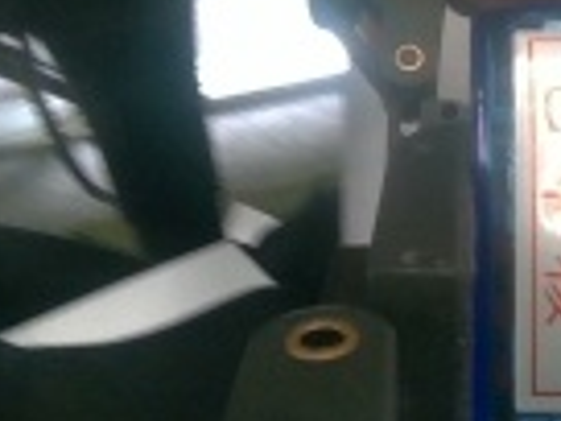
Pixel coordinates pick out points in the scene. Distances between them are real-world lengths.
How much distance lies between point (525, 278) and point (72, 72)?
1.427ft

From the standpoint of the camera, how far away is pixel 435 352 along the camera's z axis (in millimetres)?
75

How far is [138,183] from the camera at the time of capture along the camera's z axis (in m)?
0.548

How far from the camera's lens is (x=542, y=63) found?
0.299ft

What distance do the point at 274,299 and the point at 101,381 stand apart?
0.231 ft

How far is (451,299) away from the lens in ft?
0.242

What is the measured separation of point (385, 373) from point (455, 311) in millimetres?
10

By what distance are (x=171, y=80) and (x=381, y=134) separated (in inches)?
7.21

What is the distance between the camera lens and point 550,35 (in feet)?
0.301

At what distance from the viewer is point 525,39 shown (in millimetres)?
93

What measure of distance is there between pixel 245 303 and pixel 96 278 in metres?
0.071

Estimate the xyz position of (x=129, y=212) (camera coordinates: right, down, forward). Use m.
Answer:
(-0.086, 0.000, 0.573)

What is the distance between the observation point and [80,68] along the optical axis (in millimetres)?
485

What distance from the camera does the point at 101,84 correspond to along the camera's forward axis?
493 mm

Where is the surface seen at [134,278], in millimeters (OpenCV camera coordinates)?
(-57, 27, 393)

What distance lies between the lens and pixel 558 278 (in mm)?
83

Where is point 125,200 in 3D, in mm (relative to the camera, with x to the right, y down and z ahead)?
(-87, -7, 564)
